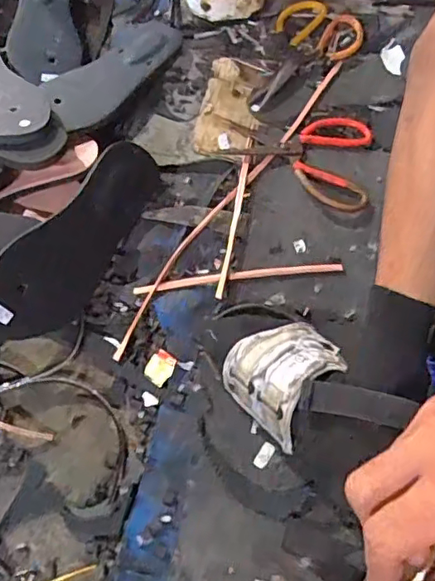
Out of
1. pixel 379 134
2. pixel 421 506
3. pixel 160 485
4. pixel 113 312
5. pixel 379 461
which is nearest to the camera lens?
pixel 421 506

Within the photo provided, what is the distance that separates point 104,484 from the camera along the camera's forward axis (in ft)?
1.832

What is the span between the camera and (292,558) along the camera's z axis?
20.46 inches

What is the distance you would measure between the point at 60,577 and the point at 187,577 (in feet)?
0.371

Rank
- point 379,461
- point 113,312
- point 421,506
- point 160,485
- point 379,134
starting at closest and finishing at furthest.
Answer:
point 421,506 < point 379,461 < point 160,485 < point 113,312 < point 379,134

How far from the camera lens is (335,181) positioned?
64.8cm

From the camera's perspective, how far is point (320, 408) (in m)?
0.468

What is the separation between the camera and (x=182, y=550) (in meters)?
0.534

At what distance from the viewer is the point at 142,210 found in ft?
2.089

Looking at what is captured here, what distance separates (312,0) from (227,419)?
0.599 metres

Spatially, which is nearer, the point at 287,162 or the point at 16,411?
the point at 16,411

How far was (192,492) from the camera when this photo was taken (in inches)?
21.62

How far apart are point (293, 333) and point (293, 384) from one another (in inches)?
2.60

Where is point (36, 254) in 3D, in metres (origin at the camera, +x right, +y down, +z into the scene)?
(-0.192, -0.040, 0.598)

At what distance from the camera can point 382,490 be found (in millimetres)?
266

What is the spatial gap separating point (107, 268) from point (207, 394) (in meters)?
0.182

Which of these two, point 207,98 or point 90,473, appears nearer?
point 90,473

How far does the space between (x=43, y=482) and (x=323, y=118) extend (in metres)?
0.518

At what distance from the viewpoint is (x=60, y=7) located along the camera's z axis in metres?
0.731

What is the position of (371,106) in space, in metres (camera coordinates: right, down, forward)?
(0.204, -0.243, 0.712)

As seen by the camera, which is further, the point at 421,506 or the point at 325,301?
the point at 325,301

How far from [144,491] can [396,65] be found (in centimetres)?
60.8

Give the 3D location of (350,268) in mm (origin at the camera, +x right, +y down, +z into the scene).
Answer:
(145, -26, 615)
